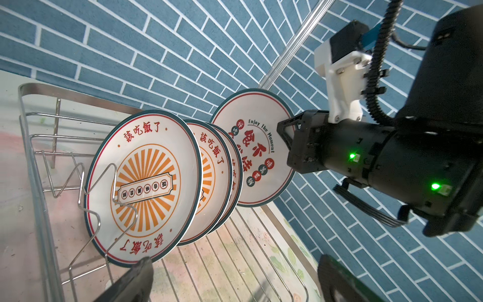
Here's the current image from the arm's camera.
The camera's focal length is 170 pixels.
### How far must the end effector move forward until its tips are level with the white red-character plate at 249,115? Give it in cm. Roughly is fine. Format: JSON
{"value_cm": 27}

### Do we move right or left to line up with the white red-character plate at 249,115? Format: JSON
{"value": "right"}

